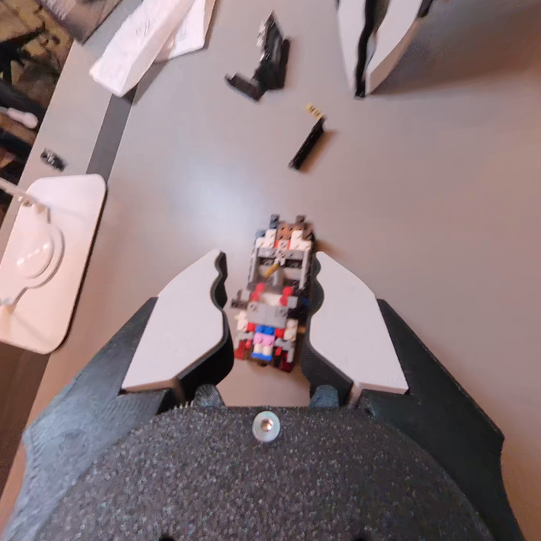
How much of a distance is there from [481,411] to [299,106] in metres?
0.284

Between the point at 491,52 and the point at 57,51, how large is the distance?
2979mm

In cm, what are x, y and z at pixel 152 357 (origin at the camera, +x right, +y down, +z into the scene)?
(-3.5, 2.6, 6.7)

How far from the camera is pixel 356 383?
0.062 m

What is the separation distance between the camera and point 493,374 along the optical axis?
0.489 ft

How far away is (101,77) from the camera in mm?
339

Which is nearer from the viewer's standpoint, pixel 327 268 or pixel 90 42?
pixel 327 268

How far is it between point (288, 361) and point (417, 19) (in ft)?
0.845

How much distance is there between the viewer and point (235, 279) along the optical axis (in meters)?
0.218

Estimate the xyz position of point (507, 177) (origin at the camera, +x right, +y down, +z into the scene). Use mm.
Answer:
(175, -68, 167)

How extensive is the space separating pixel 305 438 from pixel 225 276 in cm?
8.8

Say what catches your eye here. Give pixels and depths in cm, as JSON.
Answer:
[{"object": "grey counter", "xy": [410, 234], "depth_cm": 18.0}, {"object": "many-coloured brick model", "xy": [273, 295], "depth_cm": 19.0}]

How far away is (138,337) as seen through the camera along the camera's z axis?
7.3cm

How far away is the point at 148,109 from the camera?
30.1cm

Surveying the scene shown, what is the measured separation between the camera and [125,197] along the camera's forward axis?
283 mm

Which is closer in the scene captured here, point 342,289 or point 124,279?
point 342,289

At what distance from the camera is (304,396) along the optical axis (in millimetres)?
180

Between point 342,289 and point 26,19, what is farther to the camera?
point 26,19
